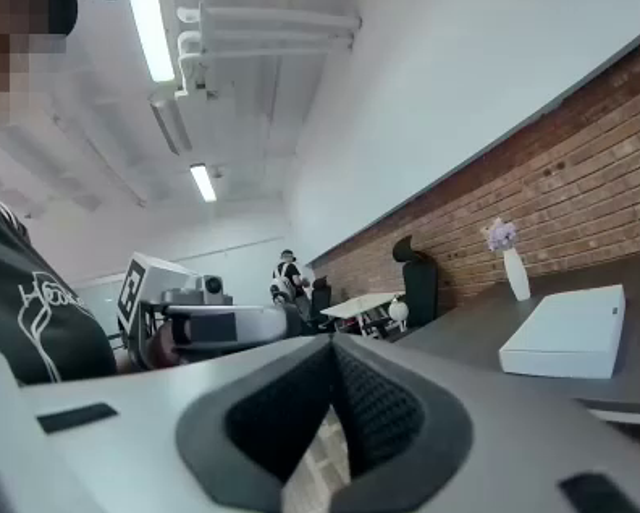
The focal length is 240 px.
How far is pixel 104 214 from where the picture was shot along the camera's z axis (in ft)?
14.214

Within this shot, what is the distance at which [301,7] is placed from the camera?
1.445 meters

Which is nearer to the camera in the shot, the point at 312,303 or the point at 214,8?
the point at 214,8

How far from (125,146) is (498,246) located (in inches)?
168.48

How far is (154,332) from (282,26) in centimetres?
221.8

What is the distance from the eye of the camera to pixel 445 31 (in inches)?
33.53

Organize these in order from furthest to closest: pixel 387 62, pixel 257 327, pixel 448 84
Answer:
pixel 387 62
pixel 448 84
pixel 257 327

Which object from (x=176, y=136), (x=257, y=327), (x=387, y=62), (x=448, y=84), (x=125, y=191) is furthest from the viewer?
(x=125, y=191)

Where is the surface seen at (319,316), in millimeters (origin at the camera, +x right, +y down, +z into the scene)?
(-13, 798, 3265)

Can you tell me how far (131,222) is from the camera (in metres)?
4.505

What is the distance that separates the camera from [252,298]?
16.120 ft

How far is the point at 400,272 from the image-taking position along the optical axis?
2.173 metres

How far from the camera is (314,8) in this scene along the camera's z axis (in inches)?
58.04

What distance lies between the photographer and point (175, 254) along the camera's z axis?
469.2 centimetres

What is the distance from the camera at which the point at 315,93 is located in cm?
251.0

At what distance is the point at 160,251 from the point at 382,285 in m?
4.486

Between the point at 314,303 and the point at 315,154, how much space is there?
2037 millimetres

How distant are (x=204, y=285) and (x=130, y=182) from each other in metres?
4.887

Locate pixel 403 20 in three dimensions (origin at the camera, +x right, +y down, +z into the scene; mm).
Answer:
(520, -1455, 1047)

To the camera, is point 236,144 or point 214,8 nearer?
point 214,8

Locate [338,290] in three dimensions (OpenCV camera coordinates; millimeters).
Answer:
(290, 539, 3871)

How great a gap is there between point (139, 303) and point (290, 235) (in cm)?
506.3

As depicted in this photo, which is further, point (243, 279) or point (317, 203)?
point (243, 279)
